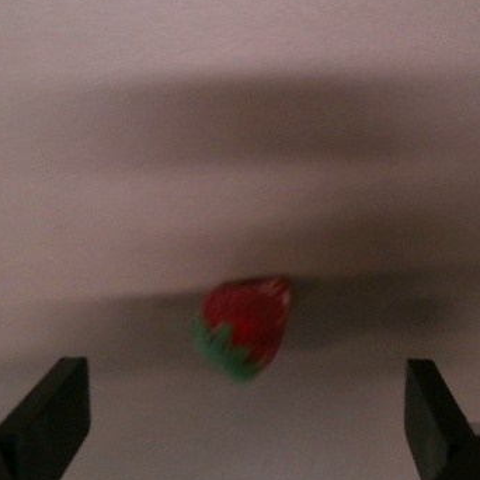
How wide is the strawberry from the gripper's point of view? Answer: approx. 3cm
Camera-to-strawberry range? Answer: approx. 17cm
